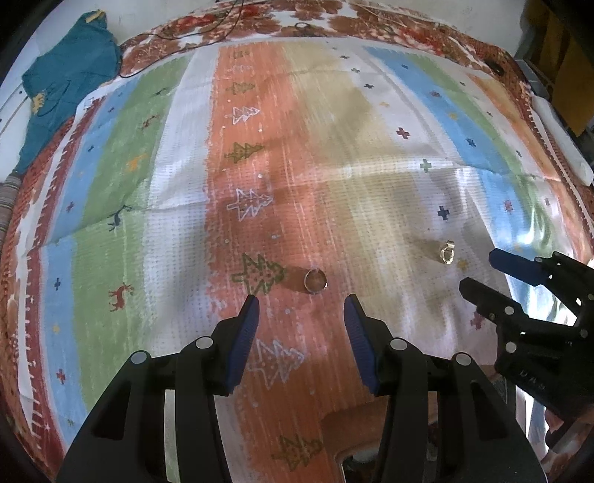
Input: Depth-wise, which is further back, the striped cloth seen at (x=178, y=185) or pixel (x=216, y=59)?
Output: Pixel (x=216, y=59).
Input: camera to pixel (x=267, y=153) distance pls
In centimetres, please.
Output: ~21.6 cm.
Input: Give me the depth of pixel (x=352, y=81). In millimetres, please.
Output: ~276 mm.
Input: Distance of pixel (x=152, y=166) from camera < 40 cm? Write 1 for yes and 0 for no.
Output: 1
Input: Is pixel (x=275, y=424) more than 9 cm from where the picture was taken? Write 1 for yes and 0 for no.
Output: 1
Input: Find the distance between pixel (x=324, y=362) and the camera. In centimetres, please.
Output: ~15.4 cm.
